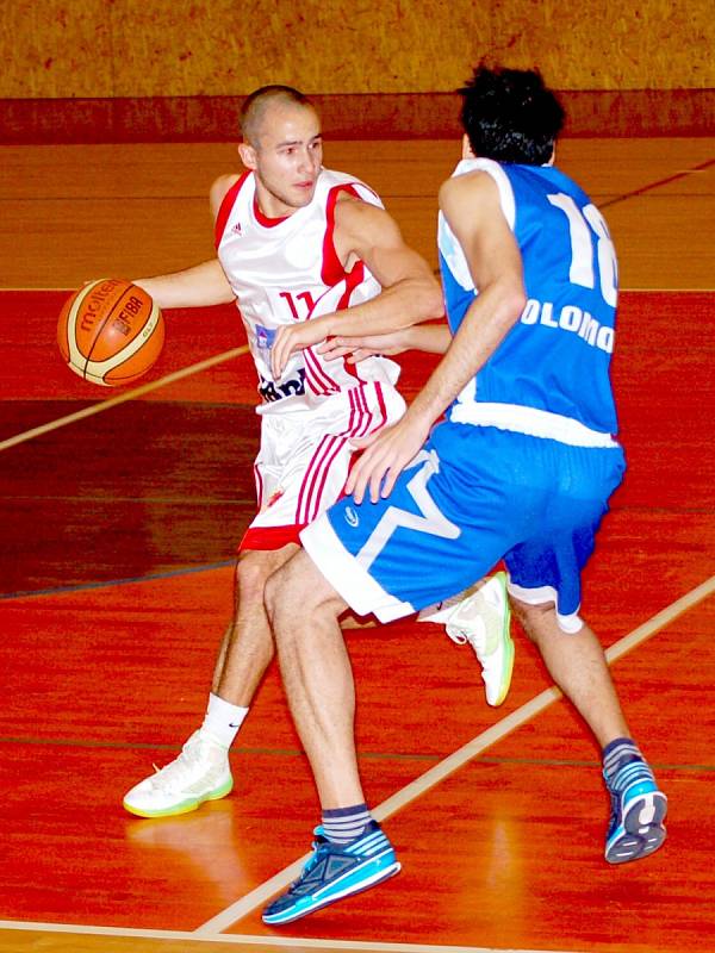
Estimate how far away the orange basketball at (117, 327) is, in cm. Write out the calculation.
Edge pixels: (57, 333), (165, 333)
Actual size ≈ 28.8 cm
Apparent size = 165 − 57 = 108 px
Focal length ≈ 3660 px
Depth = focal length × actual size / apparent size = 3660 × 28.8 / 108 = 976.0 cm
